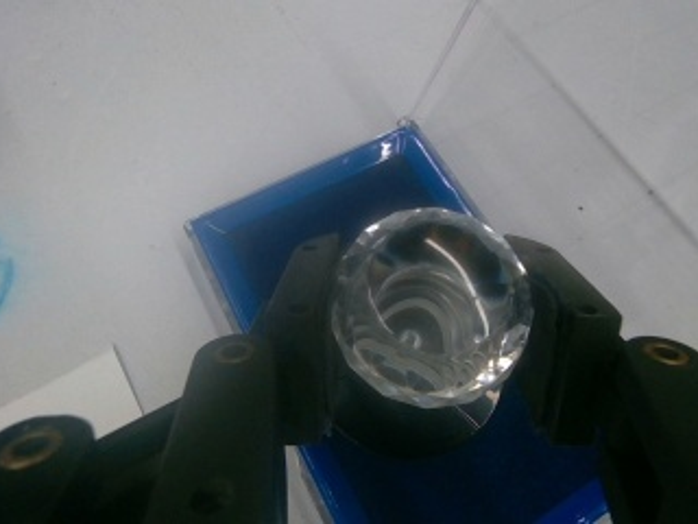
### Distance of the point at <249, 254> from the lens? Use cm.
I'd say 15.2 centimetres.

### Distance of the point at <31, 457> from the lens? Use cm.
I'd say 5.8 centimetres.

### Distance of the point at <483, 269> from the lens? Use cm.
I'd say 8.4 centimetres.

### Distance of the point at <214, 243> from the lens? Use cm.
I'd say 15.3 centimetres.

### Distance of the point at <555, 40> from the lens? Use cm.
I'd say 20.6 centimetres.

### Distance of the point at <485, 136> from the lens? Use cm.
I'd say 18.6 centimetres.

